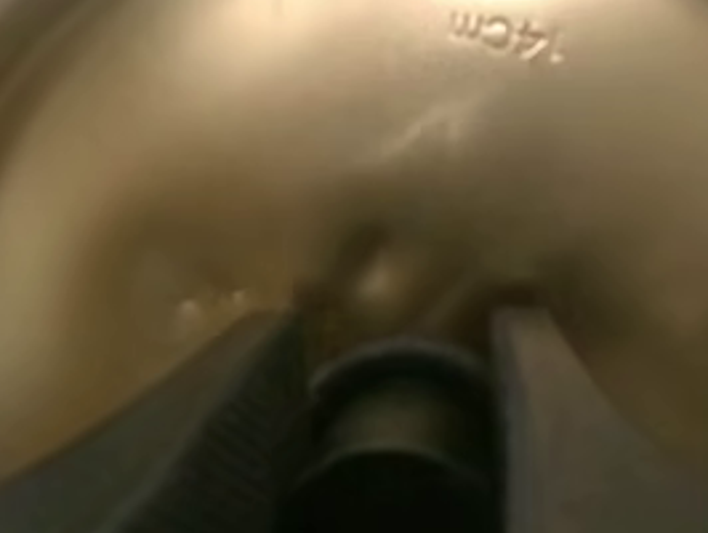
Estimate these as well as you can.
What's the as-the-crow-flies distance from the point at (78,118) to the point at (602,81)? I need it in centimeters.
=> 6.8 centimetres.
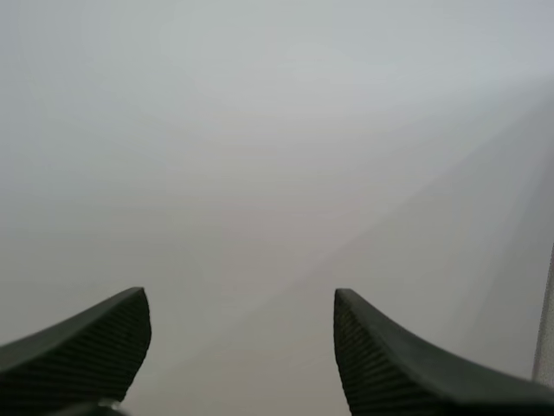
What's the as-the-crow-flies distance from the point at (351,229) to the point at (279,327)? I need it in centimeters.
=> 16.1 centimetres.
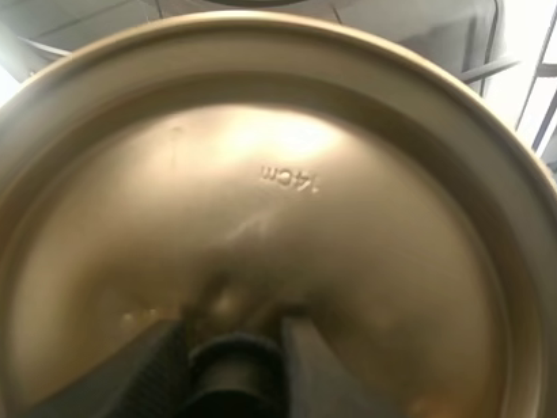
What's the as-the-crow-flies distance from the point at (553,273) to the point at (30,31)? I need it in centimeters.
=> 236.6 centimetres.
